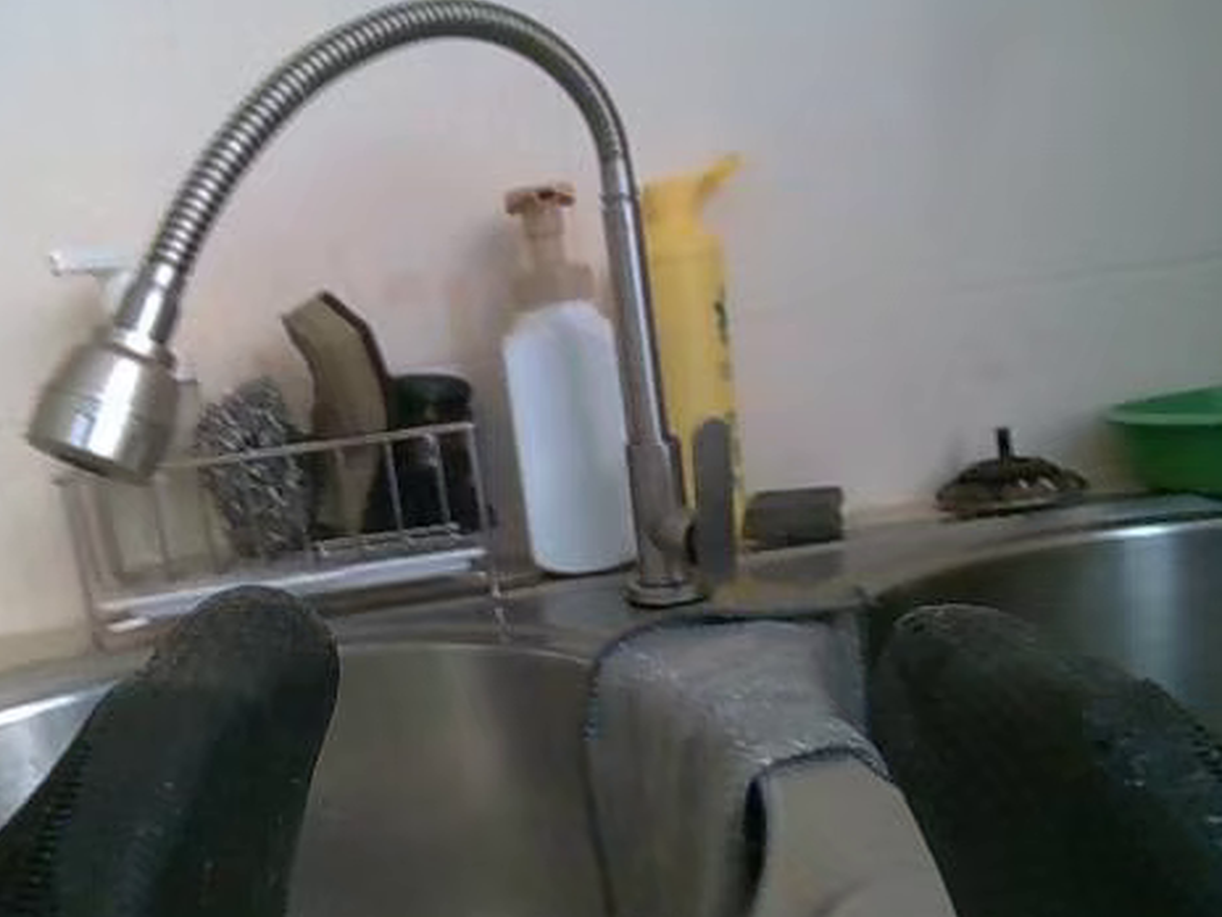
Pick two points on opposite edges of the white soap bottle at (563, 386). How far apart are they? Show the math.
Actual size ≈ 19.4 cm
Opposite edges: (538, 188), (588, 573)
Size in pixels = √((588 − 538)² + (573 − 188)²) = 388 px
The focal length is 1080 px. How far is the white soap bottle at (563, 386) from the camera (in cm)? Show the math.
Distance = focal length × actual size / size in pixels = 1080 × 19.4 / 388 = 54.0 cm
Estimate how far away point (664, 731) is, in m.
0.37
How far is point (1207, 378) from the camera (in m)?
0.63
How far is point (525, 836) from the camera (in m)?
0.47
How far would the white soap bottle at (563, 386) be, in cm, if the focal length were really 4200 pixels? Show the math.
Distance = focal length × actual size / size in pixels = 4200 × 19.4 / 388 = 210.0 cm
